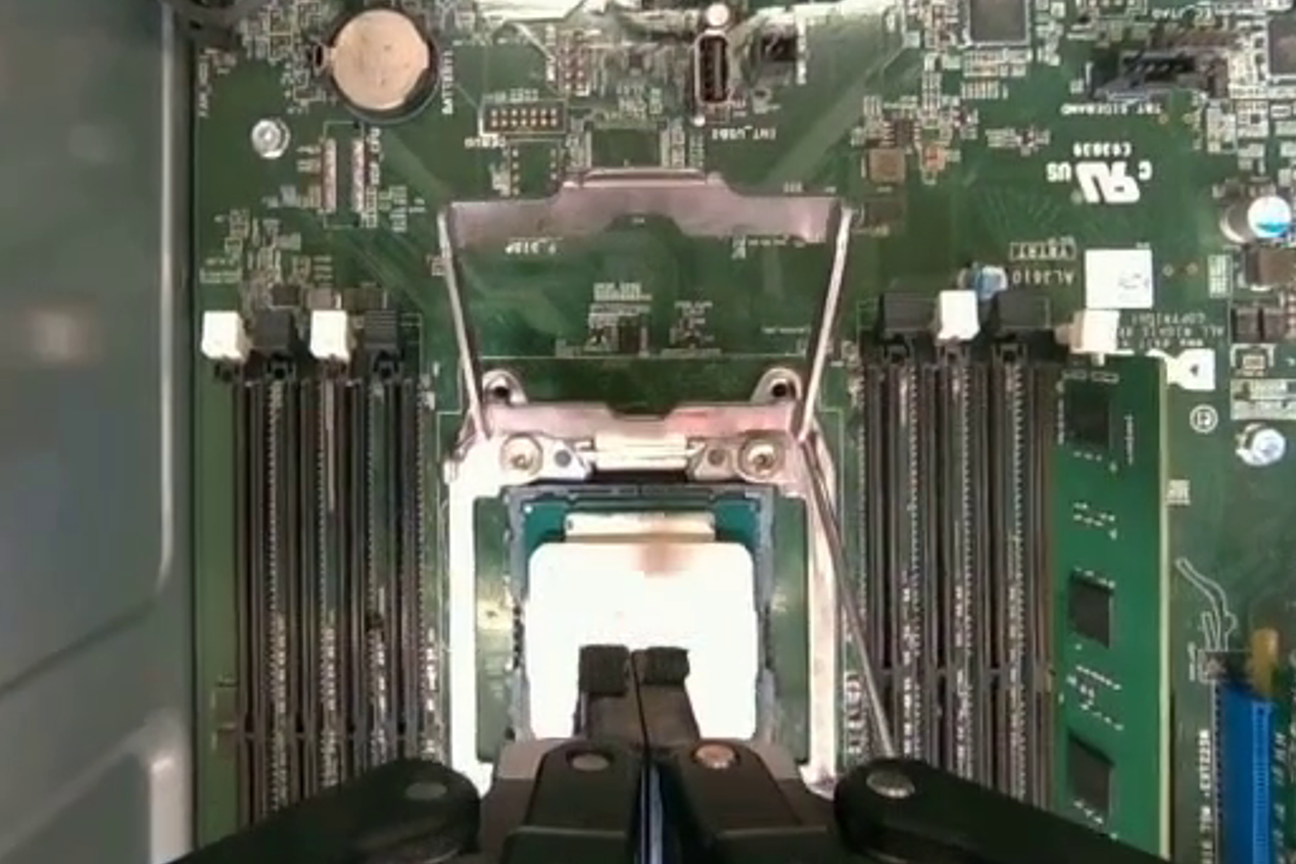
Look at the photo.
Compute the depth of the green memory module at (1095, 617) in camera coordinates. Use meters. 0.175 m
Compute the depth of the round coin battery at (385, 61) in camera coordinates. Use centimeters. 19.7 cm
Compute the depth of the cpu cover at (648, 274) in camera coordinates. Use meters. 0.200 m
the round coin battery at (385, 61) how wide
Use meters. 0.023 m
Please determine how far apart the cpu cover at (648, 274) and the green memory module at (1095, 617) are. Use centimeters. 10.1 cm
